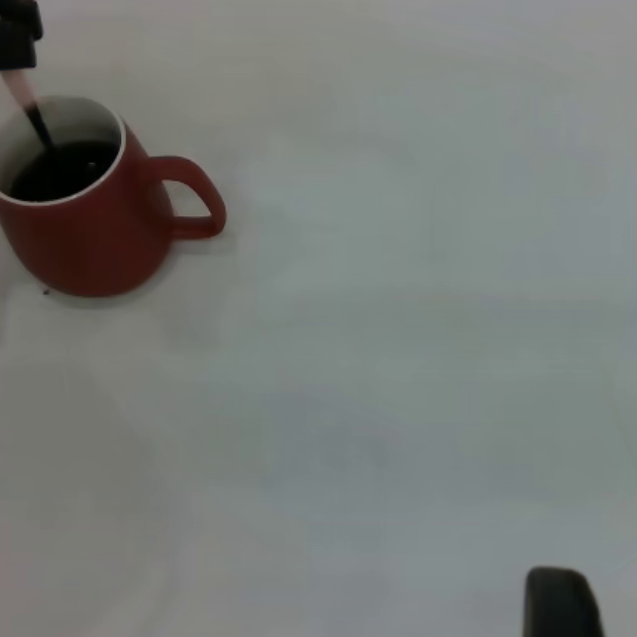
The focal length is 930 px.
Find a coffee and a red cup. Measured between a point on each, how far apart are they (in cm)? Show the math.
Coffee: pixel (65, 169), depth ≈ 55.4 cm
Red cup: pixel (95, 241), depth ≈ 52.3 cm
Difference across the image ≈ 5.4 cm
Depth difference = 55.4 - 52.3 = 3.1 cm
Distance = √(difference across the image² + depth difference²) = √(5.4² + 3.1²) = 6.2 cm
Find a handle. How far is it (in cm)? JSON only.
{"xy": [168, 168], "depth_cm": 53.0}
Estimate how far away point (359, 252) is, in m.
0.578
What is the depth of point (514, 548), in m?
0.484
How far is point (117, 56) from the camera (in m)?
0.665
